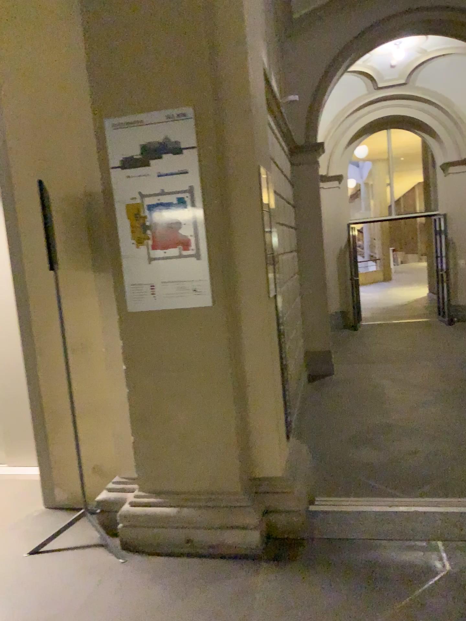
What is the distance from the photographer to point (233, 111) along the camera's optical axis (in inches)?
95.9

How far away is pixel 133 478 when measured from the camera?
272 centimetres

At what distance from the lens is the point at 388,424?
4.95 m

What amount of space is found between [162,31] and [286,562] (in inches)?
97.3

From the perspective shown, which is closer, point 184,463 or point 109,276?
point 184,463

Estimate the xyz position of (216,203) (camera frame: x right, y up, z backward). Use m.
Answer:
(-0.08, 0.47, -2.44)

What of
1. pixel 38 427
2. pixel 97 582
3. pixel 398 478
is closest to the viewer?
pixel 97 582

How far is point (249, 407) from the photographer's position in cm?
254

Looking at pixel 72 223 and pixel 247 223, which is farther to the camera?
pixel 72 223

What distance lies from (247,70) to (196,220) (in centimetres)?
78

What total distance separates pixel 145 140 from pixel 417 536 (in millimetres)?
2257

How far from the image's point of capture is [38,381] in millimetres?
2994

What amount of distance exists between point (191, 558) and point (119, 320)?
3.89 feet

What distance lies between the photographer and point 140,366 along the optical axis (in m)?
2.55

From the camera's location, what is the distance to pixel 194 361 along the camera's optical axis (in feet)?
8.14

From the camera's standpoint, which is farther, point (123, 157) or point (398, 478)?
point (398, 478)

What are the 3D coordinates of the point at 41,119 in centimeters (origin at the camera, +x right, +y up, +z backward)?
(-104, 101, -282)

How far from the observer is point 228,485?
2516 mm

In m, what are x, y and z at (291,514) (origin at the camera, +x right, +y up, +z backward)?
(0.30, -1.06, -2.59)

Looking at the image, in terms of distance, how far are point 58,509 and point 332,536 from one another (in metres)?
1.62

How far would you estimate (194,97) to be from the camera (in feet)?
7.58

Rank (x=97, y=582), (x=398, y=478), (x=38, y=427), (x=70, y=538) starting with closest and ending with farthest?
(x=97, y=582) < (x=70, y=538) < (x=38, y=427) < (x=398, y=478)

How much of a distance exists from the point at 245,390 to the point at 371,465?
210cm
